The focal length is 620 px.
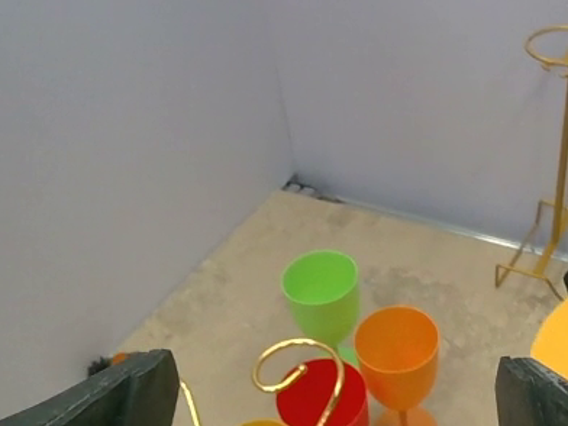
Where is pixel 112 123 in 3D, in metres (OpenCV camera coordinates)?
(-0.204, -0.106, 0.795)

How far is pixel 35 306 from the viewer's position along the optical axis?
0.758 meters

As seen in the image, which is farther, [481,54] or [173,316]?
[173,316]

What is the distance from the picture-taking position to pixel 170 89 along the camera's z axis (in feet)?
2.818

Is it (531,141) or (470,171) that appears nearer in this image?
(531,141)

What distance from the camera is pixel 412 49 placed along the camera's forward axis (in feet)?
2.834

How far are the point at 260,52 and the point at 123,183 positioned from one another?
12.41 inches

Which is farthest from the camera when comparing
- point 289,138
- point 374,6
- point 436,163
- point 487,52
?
point 289,138

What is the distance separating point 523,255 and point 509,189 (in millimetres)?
103

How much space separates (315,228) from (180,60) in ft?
1.064

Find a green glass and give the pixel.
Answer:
(322, 287)

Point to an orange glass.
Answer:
[397,355]

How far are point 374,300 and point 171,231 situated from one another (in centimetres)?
30.6

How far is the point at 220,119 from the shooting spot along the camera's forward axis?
3.131 feet

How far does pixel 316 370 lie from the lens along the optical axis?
58.2 cm

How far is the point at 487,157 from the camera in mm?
891

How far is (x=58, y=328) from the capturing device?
2.590 feet

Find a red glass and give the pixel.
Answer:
[315, 404]

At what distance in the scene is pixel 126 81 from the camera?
801 mm

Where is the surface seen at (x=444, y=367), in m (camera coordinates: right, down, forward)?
(0.198, 0.191, 0.741)
